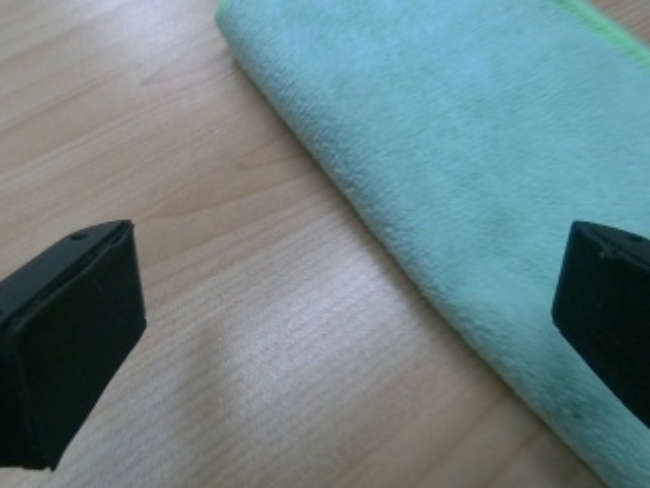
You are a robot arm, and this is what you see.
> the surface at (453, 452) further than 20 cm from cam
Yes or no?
no
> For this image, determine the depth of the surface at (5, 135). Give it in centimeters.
approximately 15.5 cm
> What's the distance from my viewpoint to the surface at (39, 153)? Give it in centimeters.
approximately 15.1 cm
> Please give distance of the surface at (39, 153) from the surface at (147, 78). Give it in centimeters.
approximately 4.7 cm
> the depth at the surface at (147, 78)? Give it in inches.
approximately 6.5 in
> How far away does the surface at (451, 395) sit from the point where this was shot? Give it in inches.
approximately 4.5 in
